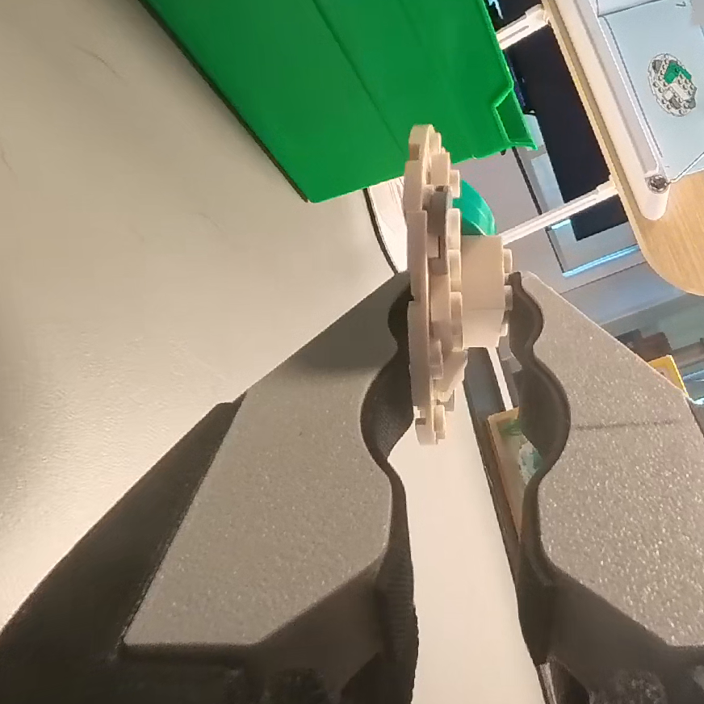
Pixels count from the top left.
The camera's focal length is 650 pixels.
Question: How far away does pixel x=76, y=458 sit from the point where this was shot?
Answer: 13.7 cm

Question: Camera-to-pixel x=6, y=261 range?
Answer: 13.9 cm

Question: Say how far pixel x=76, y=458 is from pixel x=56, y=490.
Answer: 0.8 cm

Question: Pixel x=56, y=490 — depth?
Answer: 13.0 cm

